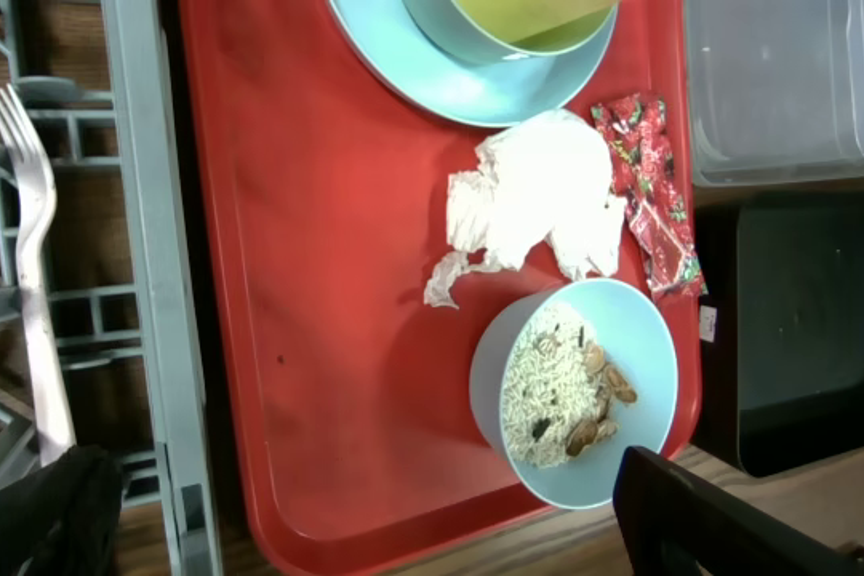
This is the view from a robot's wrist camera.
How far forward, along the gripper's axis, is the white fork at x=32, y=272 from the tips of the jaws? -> 10cm.
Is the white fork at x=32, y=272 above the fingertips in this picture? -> Yes.
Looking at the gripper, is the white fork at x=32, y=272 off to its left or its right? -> Left.
